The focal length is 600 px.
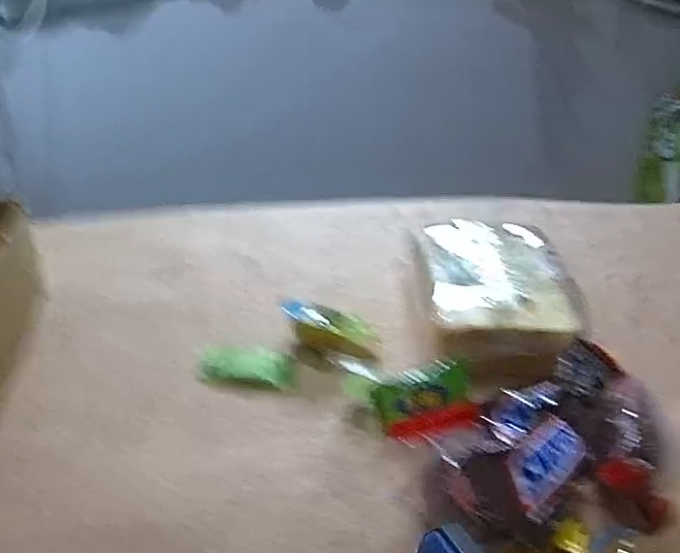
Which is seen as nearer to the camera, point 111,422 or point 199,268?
point 111,422

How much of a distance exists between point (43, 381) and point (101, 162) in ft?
1.972

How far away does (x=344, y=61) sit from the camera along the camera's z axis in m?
0.815

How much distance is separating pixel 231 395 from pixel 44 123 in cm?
65.1

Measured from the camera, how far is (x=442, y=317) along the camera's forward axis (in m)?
0.292

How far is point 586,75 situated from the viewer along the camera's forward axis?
91.9cm

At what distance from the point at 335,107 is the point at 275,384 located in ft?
2.091

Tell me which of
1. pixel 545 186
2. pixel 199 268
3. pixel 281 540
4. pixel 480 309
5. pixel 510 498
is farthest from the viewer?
pixel 545 186

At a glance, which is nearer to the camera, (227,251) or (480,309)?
(480,309)

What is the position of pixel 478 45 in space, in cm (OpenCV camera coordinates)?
(22.8, -34.9, 85.1)

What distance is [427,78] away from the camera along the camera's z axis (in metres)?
0.856

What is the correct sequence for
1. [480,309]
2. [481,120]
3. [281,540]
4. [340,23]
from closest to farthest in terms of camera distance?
1. [281,540]
2. [480,309]
3. [340,23]
4. [481,120]

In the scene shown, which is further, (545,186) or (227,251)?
(545,186)

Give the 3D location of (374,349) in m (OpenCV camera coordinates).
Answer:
(0.019, 0.037, 0.311)

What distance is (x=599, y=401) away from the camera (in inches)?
9.61

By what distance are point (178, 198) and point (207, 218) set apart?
17.97 inches

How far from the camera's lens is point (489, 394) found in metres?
0.290

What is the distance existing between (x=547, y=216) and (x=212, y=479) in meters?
0.360

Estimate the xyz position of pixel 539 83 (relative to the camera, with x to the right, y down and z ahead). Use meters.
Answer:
(0.340, -0.312, 0.906)

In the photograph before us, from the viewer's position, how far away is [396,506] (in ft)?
0.734

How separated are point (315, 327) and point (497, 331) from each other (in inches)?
3.55

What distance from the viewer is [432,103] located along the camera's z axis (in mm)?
878

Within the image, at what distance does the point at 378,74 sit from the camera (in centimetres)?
83.6
